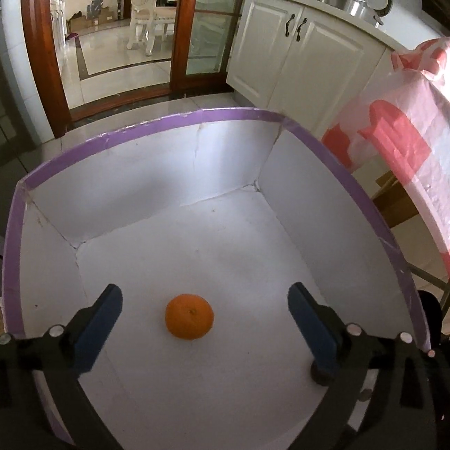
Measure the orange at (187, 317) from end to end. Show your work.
True size ≈ 4.3 cm
Endpoints: (164, 317), (214, 317)
Size in pixels = 214 - 164 = 50 px
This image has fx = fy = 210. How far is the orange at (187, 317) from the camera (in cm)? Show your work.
Depth = focal length * true size / size in pixels = 210 * 4.3 / 50 = 18.1 cm
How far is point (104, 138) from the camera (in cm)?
13.4
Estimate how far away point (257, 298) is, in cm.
21.2
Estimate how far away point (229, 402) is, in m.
0.158
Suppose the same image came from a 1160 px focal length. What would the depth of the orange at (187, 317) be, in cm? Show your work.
Depth = focal length * true size / size in pixels = 1160 * 4.3 / 50 = 99.8 cm
